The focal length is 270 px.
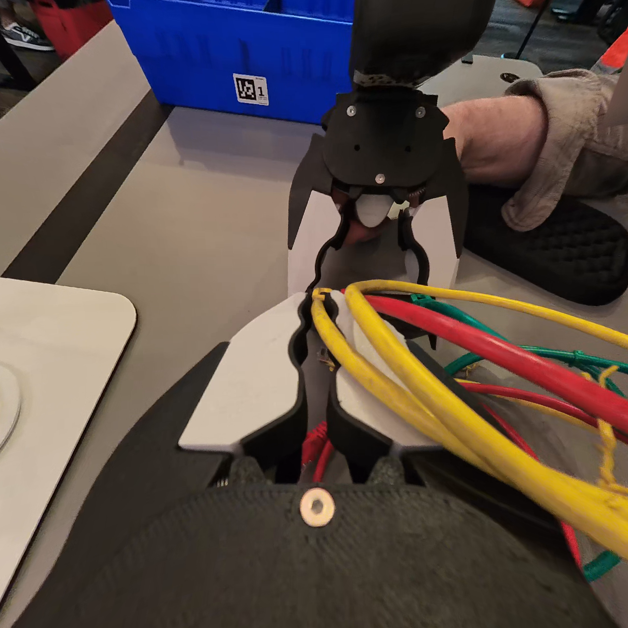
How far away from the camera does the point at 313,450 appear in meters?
0.18

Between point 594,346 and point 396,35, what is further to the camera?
point 594,346

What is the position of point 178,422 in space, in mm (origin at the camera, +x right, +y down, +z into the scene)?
(-33, 27, 68)

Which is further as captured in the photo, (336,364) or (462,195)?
(462,195)

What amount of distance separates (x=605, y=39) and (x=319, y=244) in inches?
129.33

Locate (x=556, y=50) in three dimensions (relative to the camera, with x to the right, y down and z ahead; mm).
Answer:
(2161, -2342, 2420)

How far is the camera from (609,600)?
157 mm

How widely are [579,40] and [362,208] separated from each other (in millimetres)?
4209

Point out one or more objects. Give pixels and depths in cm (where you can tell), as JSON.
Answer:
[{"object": "blue crate", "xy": [239, 50], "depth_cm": 30.8}, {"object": "yellow cord", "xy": [325, 326]}, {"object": "white board", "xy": [56, 344], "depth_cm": 21.3}]

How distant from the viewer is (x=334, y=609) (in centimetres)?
3.8

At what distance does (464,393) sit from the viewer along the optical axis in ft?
0.24

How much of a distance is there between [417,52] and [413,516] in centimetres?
13.6

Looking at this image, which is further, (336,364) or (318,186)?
(318,186)

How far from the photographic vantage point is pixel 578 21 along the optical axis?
2.76 meters

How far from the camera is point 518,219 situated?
0.27m

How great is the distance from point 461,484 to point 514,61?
0.74 metres

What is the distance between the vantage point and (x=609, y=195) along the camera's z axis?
1.056ft

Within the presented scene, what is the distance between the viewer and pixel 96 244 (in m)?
0.26
